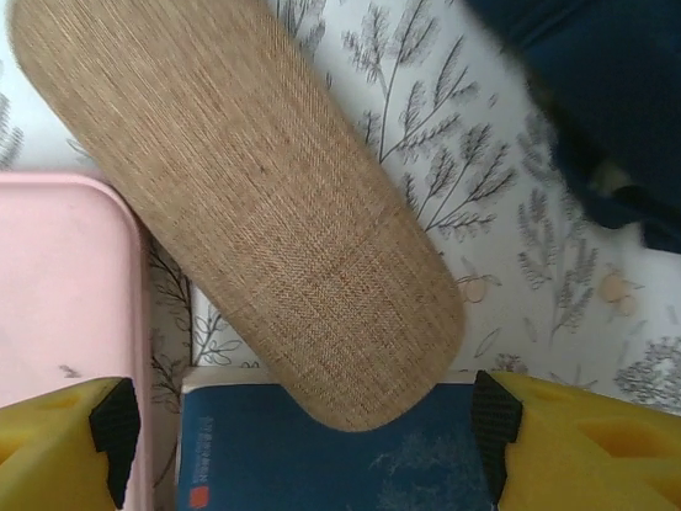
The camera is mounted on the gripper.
With the wrist camera held in place, toward which side should the brown woven case @ column 234, row 179 be moved to centre it horizontally in the image?
right
In a straight line, is the blue book @ column 308, row 468 within 6 centimetres of where the gripper's fingertips are? Answer yes or no.
No.
Relative to the blue book @ column 308, row 468, is the brown woven case @ column 234, row 179 up or down in the image?
up
